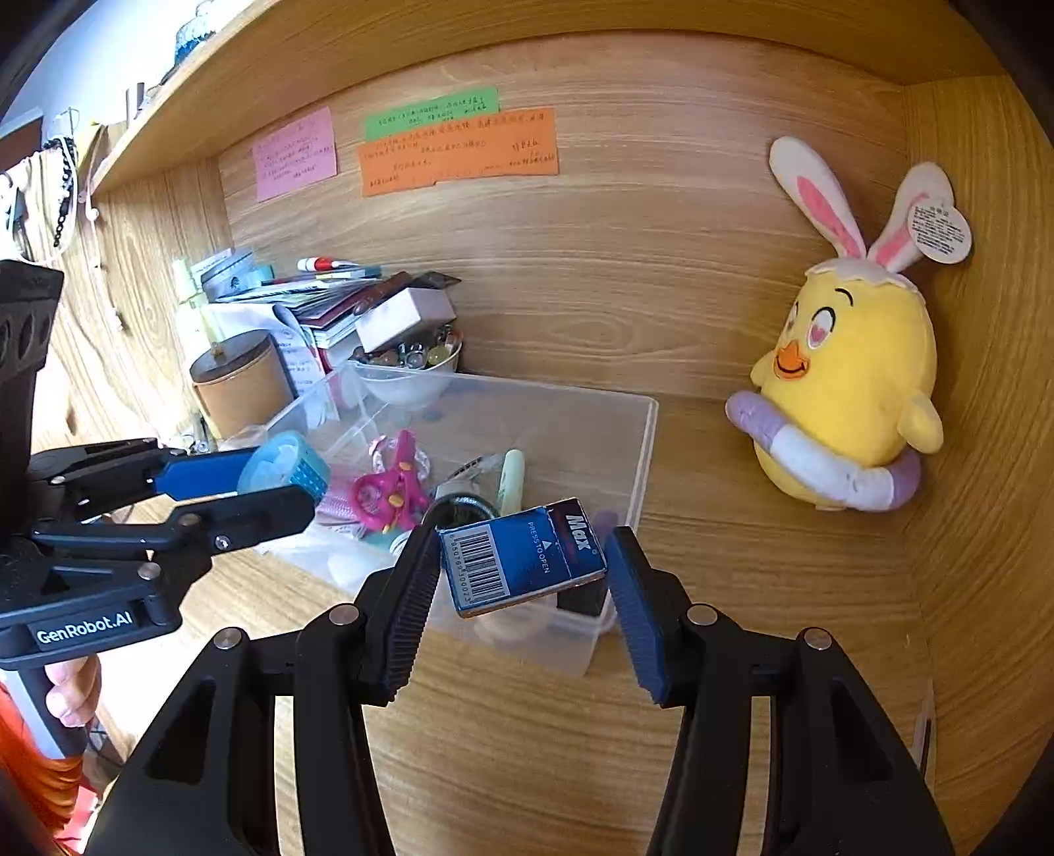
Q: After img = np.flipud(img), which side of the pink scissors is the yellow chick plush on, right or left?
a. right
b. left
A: a. right
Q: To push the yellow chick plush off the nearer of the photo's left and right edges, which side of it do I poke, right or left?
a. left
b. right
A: a. left
